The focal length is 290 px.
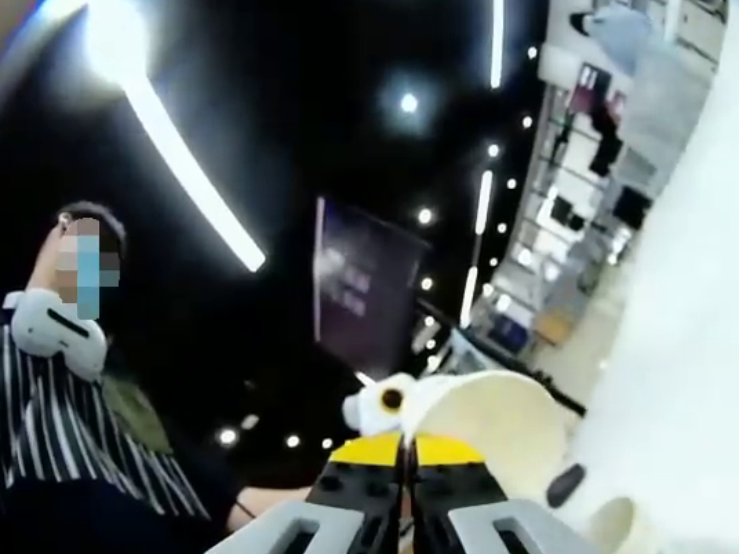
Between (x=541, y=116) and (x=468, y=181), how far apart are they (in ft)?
8.16

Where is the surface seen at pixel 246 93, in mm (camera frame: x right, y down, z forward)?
(-895, -1297, 1629)

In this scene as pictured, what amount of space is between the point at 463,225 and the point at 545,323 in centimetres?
236.7

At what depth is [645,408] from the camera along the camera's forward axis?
26.1 centimetres

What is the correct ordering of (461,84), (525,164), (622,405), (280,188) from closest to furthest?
(622,405)
(280,188)
(461,84)
(525,164)

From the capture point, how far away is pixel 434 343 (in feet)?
20.03

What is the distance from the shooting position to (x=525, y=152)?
4625mm

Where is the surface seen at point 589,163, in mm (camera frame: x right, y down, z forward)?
(3695, -2111, 3751)

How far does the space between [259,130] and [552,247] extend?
5381 millimetres

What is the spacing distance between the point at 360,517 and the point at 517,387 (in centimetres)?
8.8

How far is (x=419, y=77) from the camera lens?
248.7 centimetres

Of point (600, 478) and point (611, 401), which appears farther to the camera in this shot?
point (611, 401)

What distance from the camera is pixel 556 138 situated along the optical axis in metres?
4.39

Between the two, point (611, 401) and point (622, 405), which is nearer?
point (622, 405)

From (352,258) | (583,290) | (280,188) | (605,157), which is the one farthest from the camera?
(583,290)

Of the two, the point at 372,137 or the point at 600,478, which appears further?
the point at 372,137

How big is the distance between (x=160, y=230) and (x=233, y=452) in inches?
122.65

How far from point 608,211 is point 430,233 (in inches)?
113.25

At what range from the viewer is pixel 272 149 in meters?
2.04

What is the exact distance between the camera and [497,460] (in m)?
0.10

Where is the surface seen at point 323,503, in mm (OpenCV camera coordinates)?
(-14, 59, 60)

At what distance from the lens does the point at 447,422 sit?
4.29 inches

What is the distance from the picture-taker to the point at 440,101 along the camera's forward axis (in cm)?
282.7
